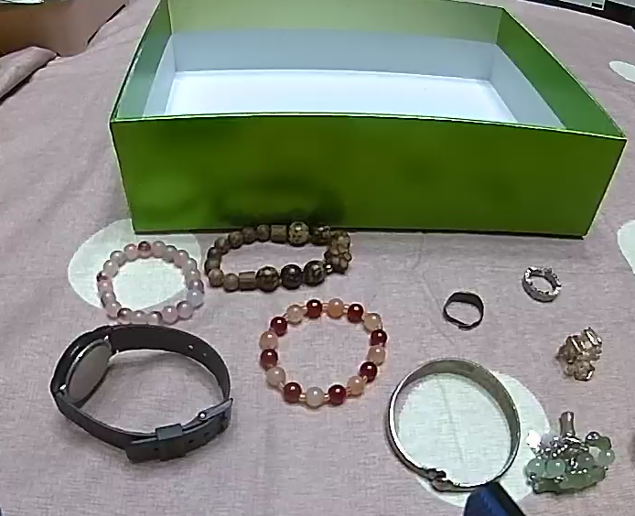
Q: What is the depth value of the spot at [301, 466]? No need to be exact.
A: 0.21m.
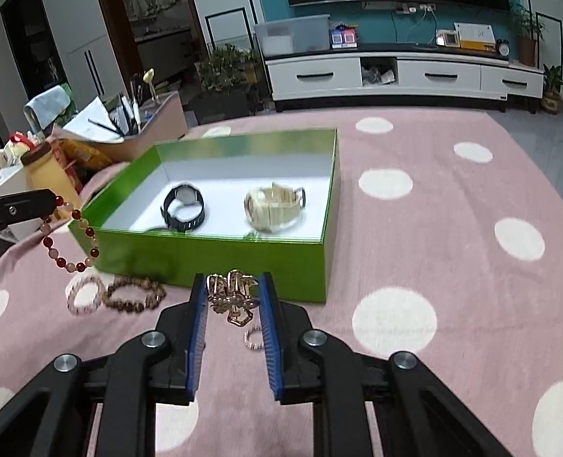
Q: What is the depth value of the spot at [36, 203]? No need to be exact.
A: 0.15m.
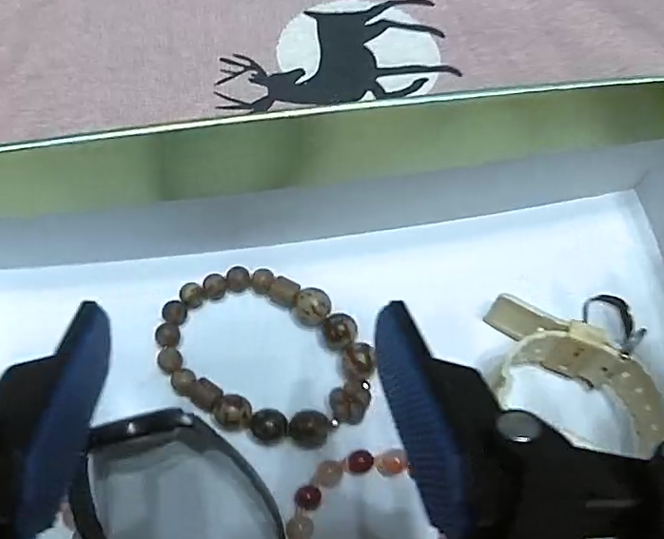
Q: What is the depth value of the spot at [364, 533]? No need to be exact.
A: 0.17m.
